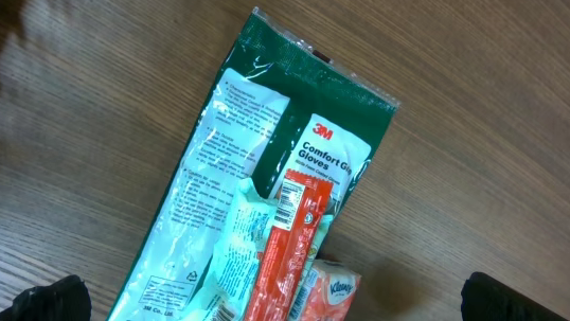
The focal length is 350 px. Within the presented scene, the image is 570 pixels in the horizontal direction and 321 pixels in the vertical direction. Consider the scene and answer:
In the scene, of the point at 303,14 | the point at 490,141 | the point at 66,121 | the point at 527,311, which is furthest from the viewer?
the point at 490,141

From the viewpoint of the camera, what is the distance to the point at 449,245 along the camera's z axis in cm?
32.6

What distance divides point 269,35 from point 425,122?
0.515 ft

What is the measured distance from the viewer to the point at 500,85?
1.063 ft

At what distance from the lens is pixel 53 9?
0.740 ft

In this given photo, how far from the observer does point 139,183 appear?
0.817 feet

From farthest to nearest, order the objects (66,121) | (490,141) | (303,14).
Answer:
(490,141), (303,14), (66,121)

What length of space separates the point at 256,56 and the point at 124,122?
105 millimetres

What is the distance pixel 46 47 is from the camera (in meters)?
0.23

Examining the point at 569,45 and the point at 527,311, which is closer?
the point at 527,311

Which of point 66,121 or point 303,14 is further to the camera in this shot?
point 303,14

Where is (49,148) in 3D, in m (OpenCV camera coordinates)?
(-0.160, -0.008, 0.232)

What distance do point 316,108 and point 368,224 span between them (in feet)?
0.38

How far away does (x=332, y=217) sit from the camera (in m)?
0.27

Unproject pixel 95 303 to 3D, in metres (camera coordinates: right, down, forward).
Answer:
(-0.047, 0.035, 0.083)

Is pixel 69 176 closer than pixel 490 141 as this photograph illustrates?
Yes

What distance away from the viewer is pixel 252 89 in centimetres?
24.9

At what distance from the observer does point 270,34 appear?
9.90 inches

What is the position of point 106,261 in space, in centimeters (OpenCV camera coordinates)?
(-13.1, 7.4, 24.8)

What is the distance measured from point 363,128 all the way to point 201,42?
0.14 m

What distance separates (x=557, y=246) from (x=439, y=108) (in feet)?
0.71

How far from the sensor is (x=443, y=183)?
0.32 meters

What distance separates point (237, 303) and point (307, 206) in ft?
0.27
